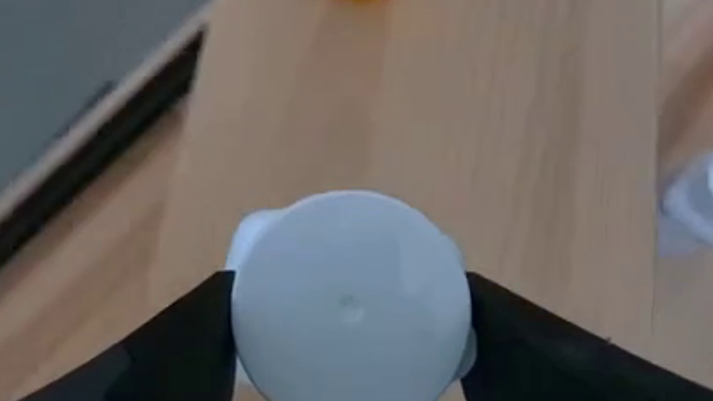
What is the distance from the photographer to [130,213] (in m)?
0.377

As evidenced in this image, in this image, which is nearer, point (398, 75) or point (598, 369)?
point (598, 369)

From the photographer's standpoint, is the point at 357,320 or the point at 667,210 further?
the point at 667,210

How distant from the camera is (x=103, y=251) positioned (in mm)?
369

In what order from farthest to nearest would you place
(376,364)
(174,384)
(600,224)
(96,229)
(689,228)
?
1. (96,229)
2. (689,228)
3. (600,224)
4. (376,364)
5. (174,384)

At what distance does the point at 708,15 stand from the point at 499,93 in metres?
0.276

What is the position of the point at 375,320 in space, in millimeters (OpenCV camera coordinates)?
(3, 18, 89)

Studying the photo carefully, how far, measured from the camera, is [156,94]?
0.388 metres

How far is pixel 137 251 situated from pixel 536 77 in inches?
10.48

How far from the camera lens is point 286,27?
9.95 inches

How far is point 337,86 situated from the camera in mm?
247

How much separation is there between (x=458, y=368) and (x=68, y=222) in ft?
1.150

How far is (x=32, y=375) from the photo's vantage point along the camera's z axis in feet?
1.140

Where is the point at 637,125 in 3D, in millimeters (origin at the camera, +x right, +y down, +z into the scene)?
(116, -31, 250)

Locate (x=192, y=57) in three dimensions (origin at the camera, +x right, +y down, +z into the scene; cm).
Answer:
(-11.7, -10.1, 39.8)

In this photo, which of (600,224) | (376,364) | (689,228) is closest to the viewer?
(376,364)

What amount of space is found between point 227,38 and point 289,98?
0.132ft

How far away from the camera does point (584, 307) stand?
23.0 centimetres

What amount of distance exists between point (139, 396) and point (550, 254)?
20.1 centimetres

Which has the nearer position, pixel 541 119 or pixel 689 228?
pixel 541 119

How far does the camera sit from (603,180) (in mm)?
243

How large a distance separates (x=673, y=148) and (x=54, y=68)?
4.321ft

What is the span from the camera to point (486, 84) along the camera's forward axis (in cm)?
25.1
